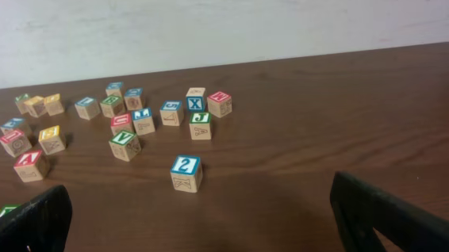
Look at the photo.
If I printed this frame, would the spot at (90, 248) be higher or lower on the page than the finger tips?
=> Lower.
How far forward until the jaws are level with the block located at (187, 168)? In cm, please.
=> 17.0 cm.
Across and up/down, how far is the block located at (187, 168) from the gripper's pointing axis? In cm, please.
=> 0.7 cm left / 11.6 cm down.
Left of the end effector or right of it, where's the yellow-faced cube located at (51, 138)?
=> Left.
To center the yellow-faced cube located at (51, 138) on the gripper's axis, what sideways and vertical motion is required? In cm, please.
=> 21.9 cm left / 13.4 cm down.
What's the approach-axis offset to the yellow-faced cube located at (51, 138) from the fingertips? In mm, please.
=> 265 mm.
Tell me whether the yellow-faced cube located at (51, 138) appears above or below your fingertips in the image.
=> Above.
